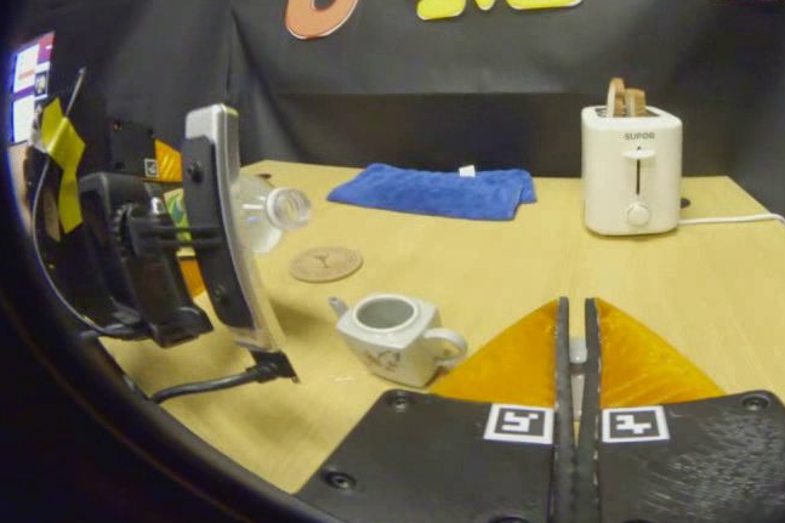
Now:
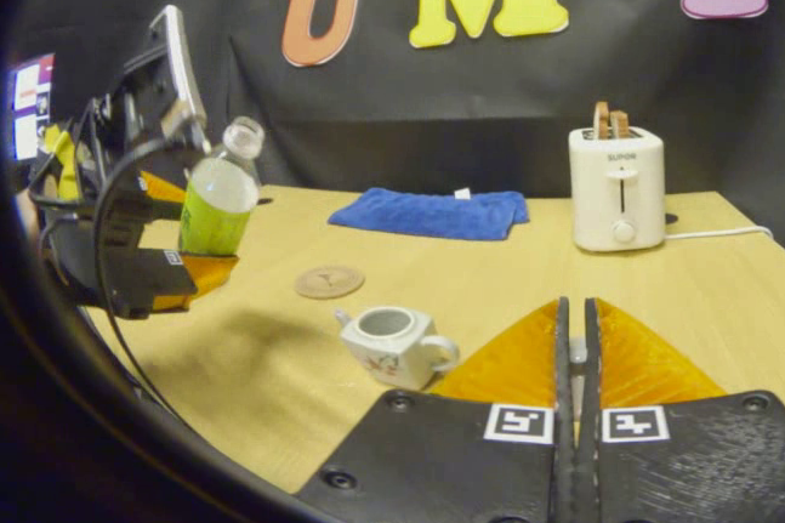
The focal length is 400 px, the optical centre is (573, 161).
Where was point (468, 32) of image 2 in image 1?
[479, 4]
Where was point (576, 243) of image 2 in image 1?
[587, 225]
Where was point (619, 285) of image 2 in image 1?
[631, 272]
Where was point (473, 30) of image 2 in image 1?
[484, 3]
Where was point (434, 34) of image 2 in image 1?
[443, 6]
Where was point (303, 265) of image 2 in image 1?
[299, 245]
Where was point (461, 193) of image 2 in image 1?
[466, 170]
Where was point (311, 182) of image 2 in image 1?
[311, 157]
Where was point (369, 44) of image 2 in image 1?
[375, 15]
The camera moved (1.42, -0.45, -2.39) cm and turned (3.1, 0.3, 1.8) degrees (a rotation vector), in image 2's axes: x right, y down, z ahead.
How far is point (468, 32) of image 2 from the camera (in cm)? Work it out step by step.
In image 1: (479, 4)
Lens distortion: too large to triangulate
Depth by eye ≈ 79.2 cm
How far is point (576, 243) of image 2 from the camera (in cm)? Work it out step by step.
In image 1: (587, 225)
Lens distortion: too large to triangulate
Depth by eye ≈ 55.1 cm
